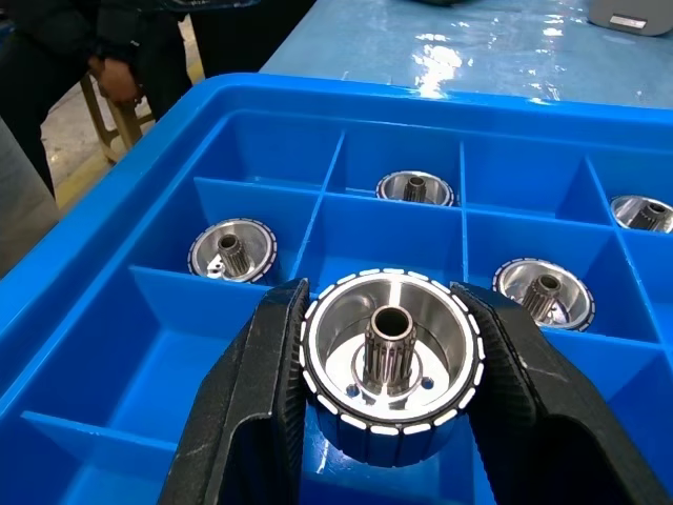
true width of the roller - 3.3 cm
